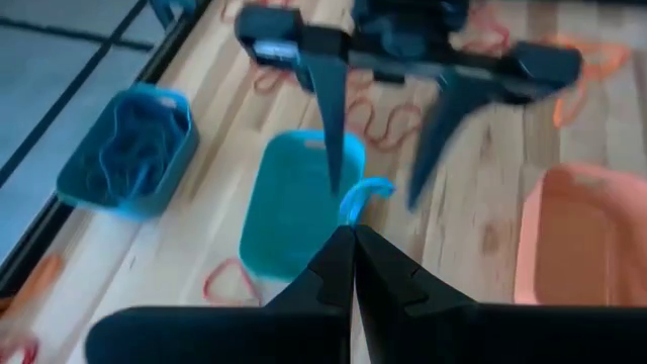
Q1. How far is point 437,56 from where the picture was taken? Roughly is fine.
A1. approx. 18 centimetres

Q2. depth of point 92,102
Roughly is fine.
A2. approx. 164 centimetres

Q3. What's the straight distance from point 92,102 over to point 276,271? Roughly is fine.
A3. approx. 182 centimetres

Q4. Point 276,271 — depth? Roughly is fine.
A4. approx. 32 centimetres

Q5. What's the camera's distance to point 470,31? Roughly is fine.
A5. approx. 47 centimetres

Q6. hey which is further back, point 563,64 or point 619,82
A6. point 619,82

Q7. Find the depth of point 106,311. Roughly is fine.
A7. approx. 33 centimetres

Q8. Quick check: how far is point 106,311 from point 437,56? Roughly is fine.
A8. approx. 38 centimetres

